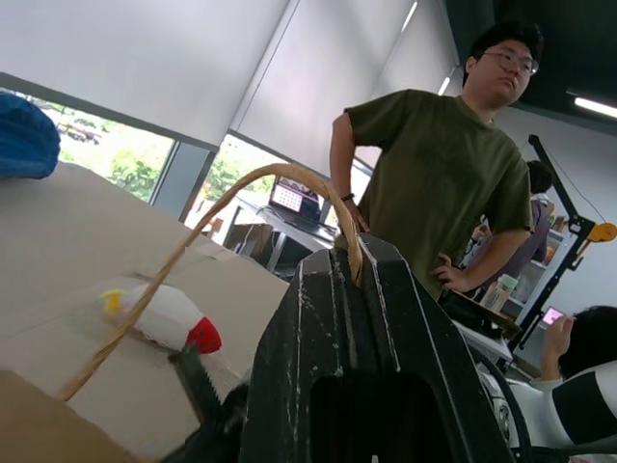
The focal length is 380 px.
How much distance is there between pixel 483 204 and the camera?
115.3 centimetres

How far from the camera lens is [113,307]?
0.386 metres

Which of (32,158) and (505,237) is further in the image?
(505,237)

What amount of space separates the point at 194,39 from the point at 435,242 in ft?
3.006

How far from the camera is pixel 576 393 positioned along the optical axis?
1.056 feet

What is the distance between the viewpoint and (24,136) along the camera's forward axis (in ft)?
1.905

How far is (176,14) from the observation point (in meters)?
1.002

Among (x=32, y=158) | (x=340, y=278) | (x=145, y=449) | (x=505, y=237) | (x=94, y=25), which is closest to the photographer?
(x=340, y=278)

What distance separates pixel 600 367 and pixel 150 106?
1122 millimetres

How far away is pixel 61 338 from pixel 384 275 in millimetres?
356

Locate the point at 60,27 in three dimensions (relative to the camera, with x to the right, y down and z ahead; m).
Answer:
(-0.519, -0.431, 0.791)

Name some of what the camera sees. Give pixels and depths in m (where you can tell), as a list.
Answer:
- white toy (169, 319): 0.377 m
- handle (290, 176)
- green shirt (434, 184): 1.108 m

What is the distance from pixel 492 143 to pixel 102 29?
1057mm

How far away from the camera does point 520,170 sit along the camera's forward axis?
114.1 centimetres

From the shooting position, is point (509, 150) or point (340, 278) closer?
point (340, 278)

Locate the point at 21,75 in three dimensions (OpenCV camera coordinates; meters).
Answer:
(-0.582, -0.320, 0.768)

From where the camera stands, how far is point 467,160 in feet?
3.578

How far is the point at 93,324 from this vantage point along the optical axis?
0.369 metres
